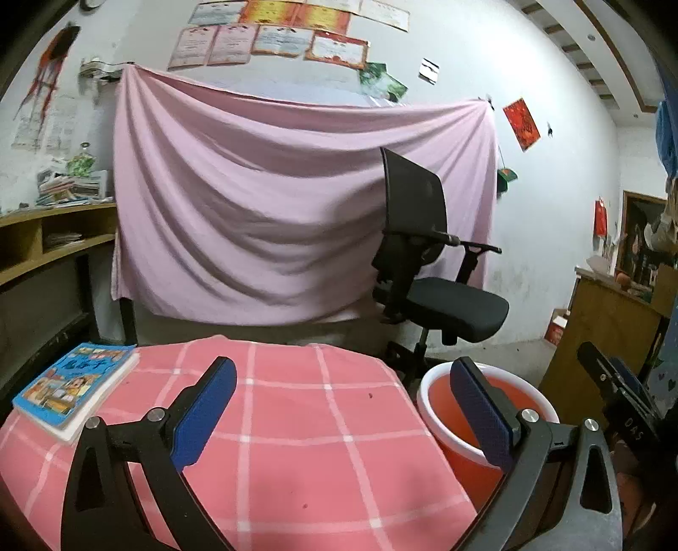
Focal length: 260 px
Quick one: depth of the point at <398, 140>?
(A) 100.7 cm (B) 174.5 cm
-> (A)
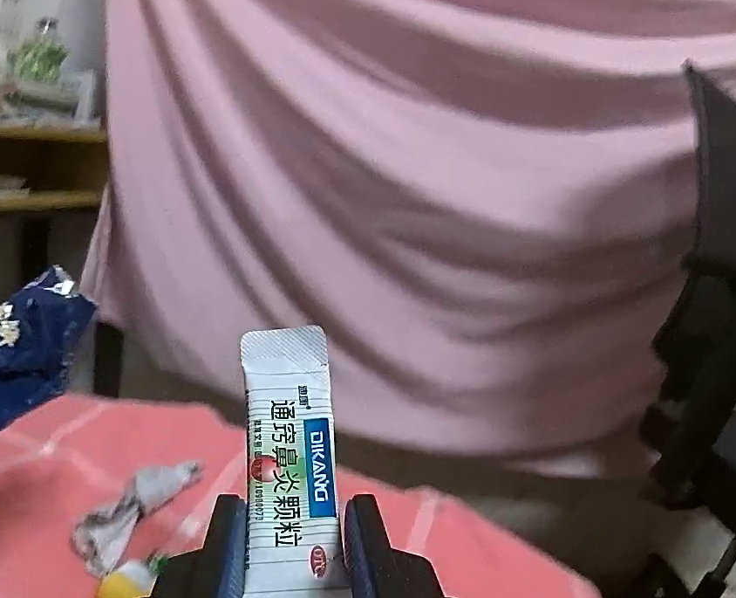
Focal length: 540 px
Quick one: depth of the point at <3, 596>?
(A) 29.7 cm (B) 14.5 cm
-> (B)
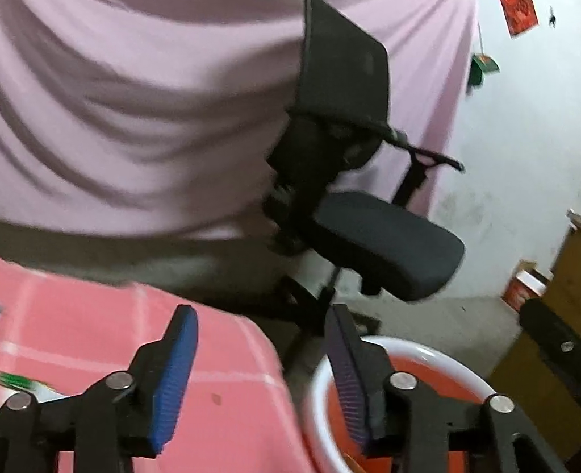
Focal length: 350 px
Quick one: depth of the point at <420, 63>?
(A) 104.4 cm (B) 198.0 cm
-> (A)
